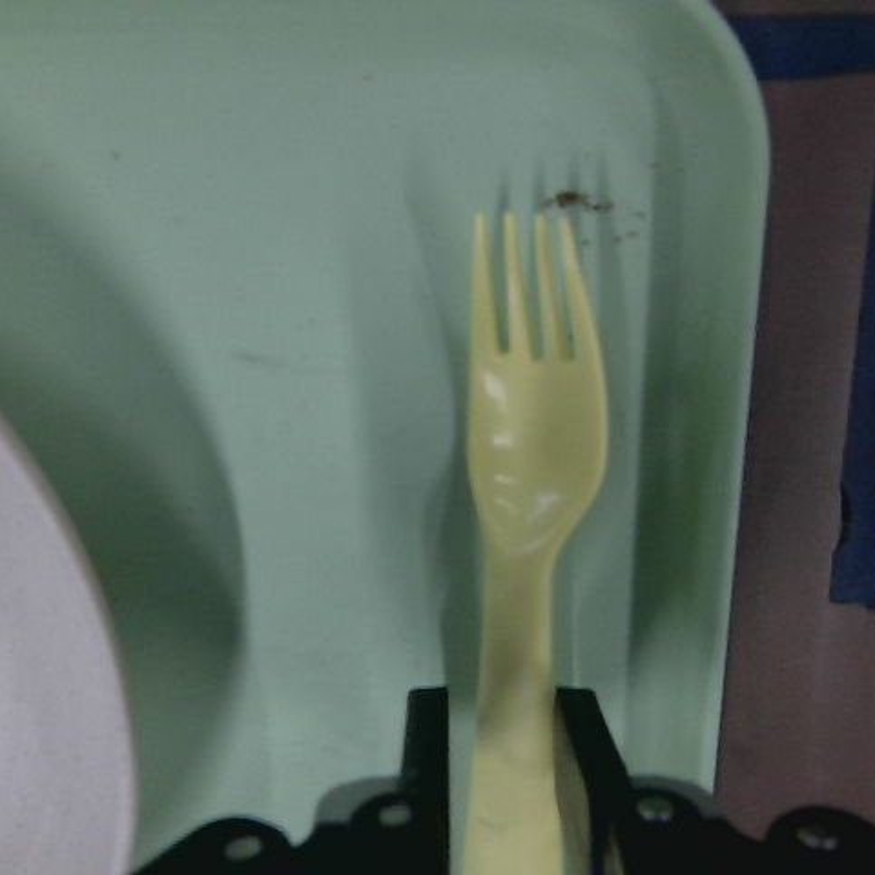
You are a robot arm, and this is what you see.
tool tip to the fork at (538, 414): 0.065 meters.
